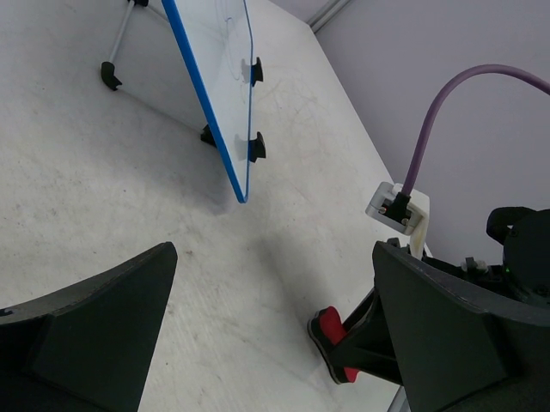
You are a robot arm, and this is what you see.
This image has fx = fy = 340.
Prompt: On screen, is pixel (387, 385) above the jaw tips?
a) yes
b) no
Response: b

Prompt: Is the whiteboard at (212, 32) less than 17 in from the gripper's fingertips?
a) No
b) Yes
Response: b

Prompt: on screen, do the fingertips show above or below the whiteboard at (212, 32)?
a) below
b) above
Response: a

